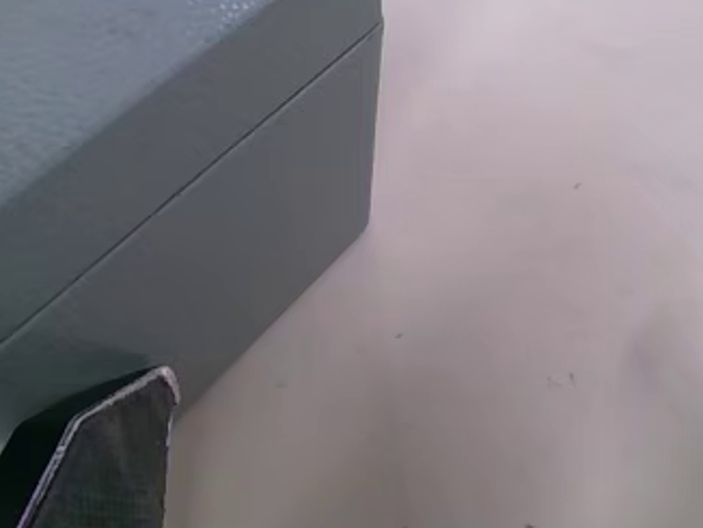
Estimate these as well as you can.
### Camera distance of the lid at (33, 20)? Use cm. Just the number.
8.3

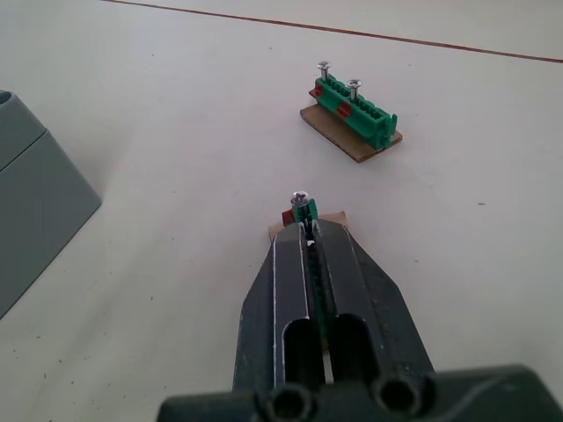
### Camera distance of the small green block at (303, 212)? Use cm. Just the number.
10.7

